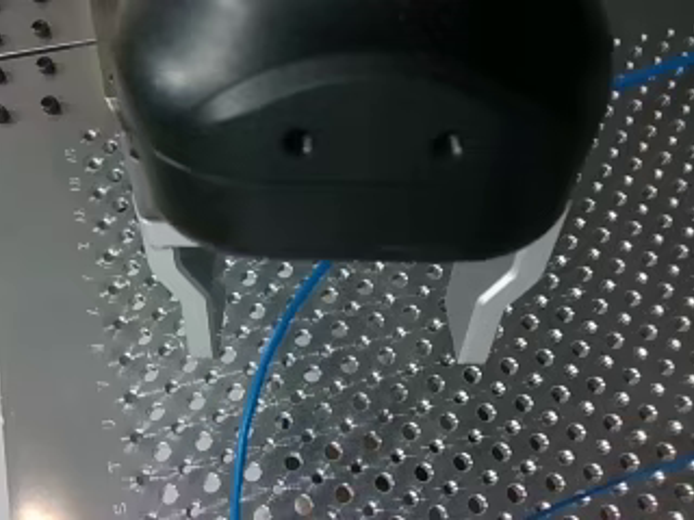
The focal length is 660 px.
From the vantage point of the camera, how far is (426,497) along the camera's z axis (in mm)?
313

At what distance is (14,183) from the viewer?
364 millimetres

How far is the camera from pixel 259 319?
342mm

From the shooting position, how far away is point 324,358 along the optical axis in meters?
0.336

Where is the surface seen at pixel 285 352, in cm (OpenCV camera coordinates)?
(-3.2, 4.8, 33.6)

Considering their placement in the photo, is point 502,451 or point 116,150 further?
point 116,150

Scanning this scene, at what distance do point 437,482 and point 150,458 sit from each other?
13.9cm

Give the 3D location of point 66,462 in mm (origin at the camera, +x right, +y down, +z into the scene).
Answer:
(-135, 98, 309)

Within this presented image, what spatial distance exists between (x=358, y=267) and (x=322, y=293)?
0.025 m

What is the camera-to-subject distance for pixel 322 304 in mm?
347

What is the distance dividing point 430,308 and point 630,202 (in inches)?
5.22

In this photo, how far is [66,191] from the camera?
363mm

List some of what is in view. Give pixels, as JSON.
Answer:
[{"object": "blue cable", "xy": [259, 380]}]

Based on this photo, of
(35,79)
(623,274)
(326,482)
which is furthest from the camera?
(35,79)

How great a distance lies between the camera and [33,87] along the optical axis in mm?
387

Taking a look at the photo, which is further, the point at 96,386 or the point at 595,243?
the point at 595,243

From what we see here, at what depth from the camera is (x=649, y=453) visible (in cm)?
32.9

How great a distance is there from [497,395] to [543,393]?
23mm
